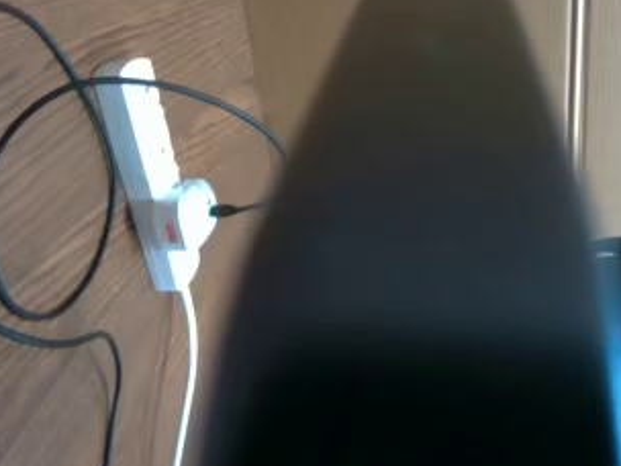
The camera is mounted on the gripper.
[request] the camera and the spot at pixel [260, 70] less than 40 centimeters apart?
1) Yes
2) No
[reply] 2)
[request] Check whether the distance from the camera to the spot at pixel [156, 211] is below 100 centimeters.
1) Yes
2) No
[reply] 1)
[request] Estimate the camera's range to the spot at pixel [101, 448].
1) 490.2 centimeters
2) 53.0 centimeters
3) 233.5 centimeters
4) 111.3 centimeters
[reply] 2)
[request] Estimate how far from the lens the spot at pixel [54, 434] is.
1) 47.5 centimeters
2) 23.9 centimeters
3) 12.0 centimeters
[reply] 1)
[request] Is the distance from the camera to the spot at pixel [178, 362] greater than the distance to the spot at pixel [258, 174]?
1) Yes
2) No
[reply] 2)
